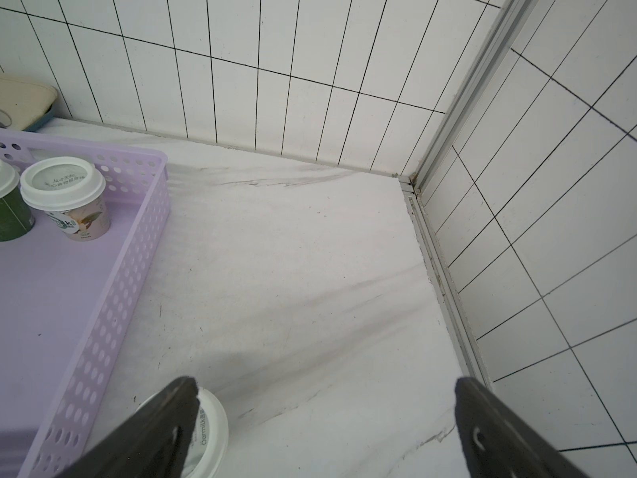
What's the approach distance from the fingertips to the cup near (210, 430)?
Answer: Around 2.1 in
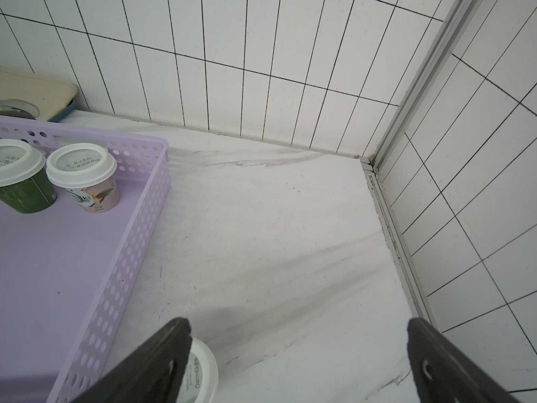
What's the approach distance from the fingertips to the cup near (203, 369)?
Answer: Around 2.1 in
